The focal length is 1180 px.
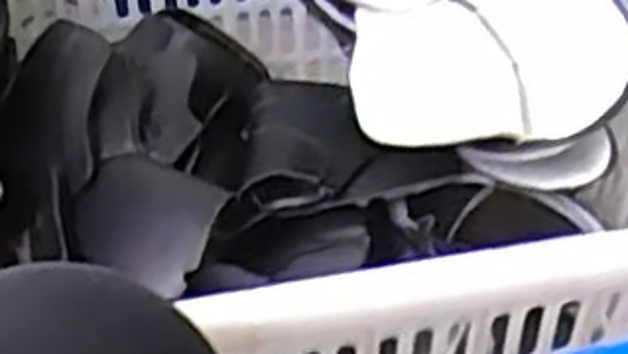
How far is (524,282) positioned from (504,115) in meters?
0.330

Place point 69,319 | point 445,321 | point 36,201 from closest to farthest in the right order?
point 69,319 → point 445,321 → point 36,201

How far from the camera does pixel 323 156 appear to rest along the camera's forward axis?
903 millimetres

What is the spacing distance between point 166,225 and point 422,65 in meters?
0.245

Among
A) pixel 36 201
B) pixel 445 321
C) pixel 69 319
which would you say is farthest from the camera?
pixel 36 201

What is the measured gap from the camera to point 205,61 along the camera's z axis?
934 mm

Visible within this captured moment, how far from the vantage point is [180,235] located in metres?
0.761

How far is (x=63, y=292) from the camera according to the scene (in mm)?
451

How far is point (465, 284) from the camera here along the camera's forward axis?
565mm

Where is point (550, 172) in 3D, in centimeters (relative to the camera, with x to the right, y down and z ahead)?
(16.3, -0.4, 83.5)

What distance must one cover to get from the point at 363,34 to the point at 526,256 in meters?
0.363

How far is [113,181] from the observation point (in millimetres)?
830

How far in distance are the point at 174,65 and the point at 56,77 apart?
9.2 centimetres

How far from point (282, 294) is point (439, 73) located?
1.265 ft

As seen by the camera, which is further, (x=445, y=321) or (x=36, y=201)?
(x=36, y=201)

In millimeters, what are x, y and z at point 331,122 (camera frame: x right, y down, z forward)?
(14, -44, 953)

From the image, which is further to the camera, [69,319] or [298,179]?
[298,179]

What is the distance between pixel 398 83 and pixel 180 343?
0.490 m

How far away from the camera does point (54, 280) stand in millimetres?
452

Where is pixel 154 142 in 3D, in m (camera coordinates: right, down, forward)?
(-0.114, -0.025, 0.838)

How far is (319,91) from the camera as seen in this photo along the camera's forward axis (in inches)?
37.96

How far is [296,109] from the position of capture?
0.956 m
